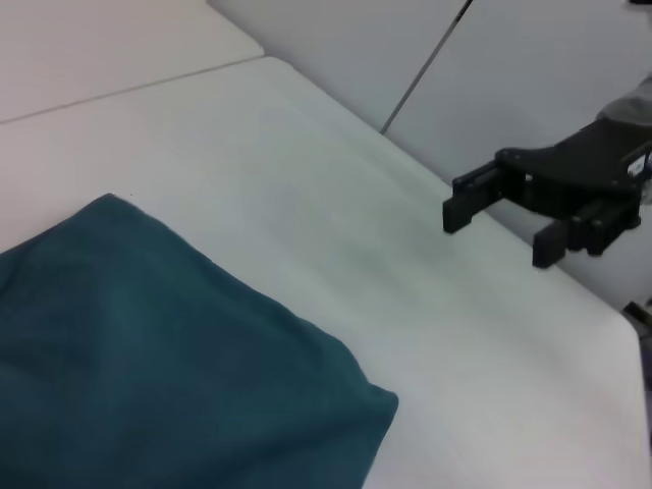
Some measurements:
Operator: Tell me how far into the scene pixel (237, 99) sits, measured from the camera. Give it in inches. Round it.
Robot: That's 27 inches.
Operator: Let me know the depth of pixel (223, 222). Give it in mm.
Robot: That's 501 millimeters.
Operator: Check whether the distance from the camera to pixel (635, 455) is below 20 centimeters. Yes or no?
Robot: no
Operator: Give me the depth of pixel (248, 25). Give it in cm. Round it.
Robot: Pixel (248, 25) sits about 84 centimeters away.
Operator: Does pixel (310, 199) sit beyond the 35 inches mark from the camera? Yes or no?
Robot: no
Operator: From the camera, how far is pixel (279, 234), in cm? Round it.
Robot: 53 centimeters or so.
